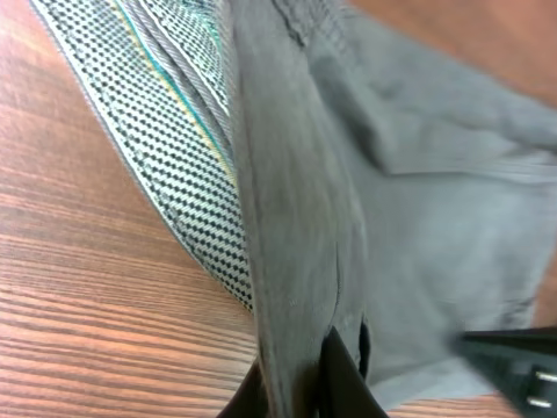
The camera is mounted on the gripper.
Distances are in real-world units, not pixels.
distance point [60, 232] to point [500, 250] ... 36.9 centimetres.
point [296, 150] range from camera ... 23.4 centimetres.
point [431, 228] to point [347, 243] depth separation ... 4.2 centimetres.
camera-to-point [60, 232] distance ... 22.2 centimetres.
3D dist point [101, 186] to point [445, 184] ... 25.5 centimetres.
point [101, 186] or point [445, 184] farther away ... Point [445, 184].
